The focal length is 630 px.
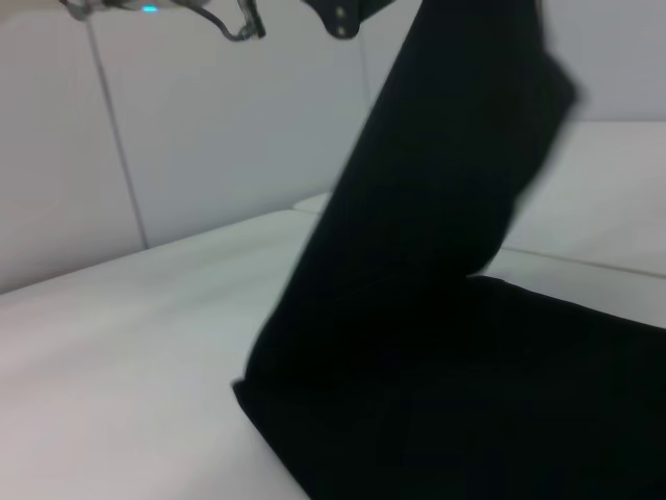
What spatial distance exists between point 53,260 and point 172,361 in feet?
1.147

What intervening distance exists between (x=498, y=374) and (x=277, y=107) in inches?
23.28

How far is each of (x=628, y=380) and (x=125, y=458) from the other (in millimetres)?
277

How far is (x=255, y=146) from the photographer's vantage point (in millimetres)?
858

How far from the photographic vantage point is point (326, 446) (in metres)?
0.325

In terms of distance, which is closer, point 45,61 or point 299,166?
point 45,61

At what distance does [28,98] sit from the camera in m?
0.687

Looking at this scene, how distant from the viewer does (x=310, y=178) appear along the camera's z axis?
36.27 inches

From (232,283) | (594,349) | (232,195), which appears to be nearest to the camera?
(594,349)

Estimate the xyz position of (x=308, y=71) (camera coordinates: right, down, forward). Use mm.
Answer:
(-43, -251, 882)

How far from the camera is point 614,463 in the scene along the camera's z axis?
282 mm

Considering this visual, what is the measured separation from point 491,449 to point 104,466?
0.677 ft

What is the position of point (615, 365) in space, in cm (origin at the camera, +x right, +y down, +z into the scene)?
(15.7, 6.4, 36.1)

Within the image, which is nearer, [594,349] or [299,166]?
[594,349]

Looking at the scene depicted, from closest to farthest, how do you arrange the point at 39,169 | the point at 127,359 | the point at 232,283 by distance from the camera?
the point at 127,359, the point at 232,283, the point at 39,169

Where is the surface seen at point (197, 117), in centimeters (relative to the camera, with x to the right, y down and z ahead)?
(-18.0, -17.0, 80.2)

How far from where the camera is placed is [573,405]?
32.8 cm

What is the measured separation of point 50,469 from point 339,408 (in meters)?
0.163

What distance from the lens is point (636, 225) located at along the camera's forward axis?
23.19 inches

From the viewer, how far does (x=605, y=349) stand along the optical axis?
0.379 meters

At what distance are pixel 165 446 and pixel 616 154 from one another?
0.743 m

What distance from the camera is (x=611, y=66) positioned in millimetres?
1052
